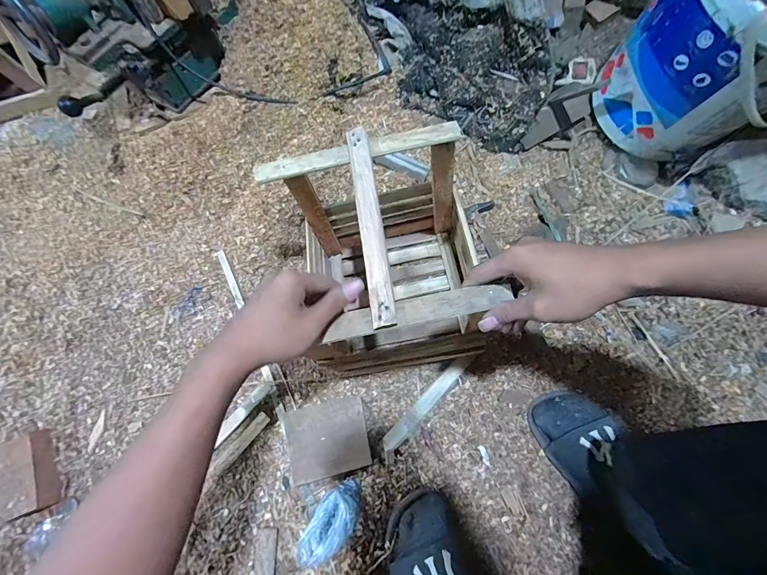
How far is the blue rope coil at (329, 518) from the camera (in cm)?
50.0
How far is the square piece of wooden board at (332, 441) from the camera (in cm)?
54.7
